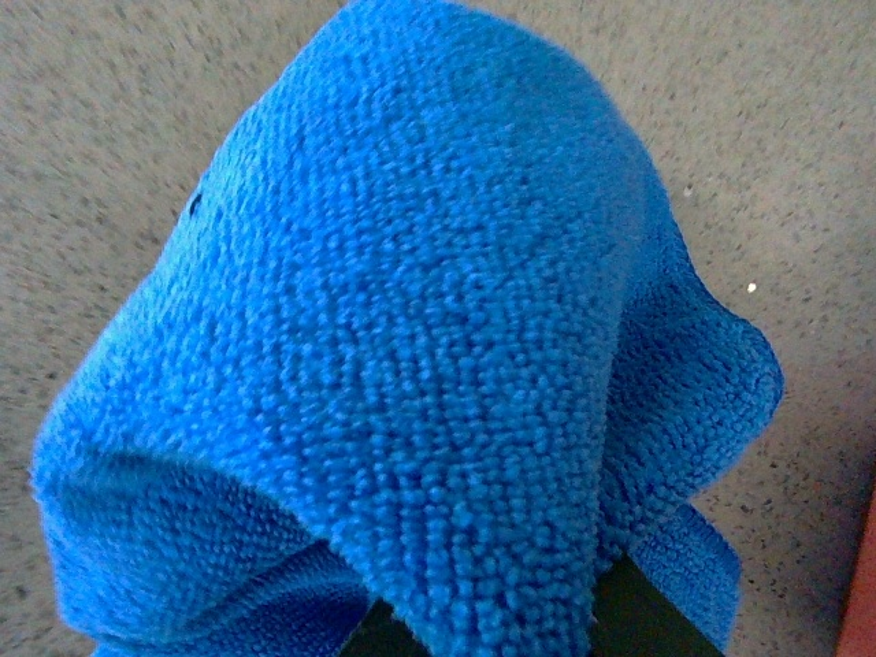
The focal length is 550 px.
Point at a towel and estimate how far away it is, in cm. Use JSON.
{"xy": [411, 342], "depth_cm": 6.2}
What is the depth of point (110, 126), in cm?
21.4
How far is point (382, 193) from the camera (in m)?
0.069
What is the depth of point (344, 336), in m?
0.062
